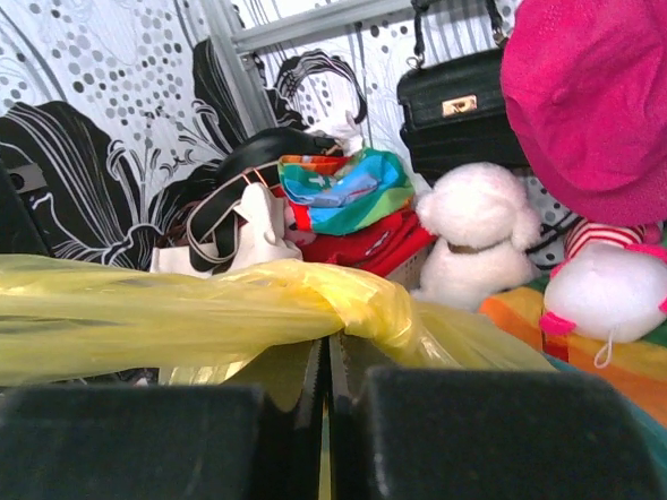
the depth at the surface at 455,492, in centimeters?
~3.0 cm
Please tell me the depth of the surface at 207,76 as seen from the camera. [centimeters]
~76.4 cm
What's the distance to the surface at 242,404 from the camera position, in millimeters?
~34 mm
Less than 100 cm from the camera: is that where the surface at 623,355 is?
yes
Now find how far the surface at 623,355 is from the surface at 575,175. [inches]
~7.6 in
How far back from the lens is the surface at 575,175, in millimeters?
~435 mm
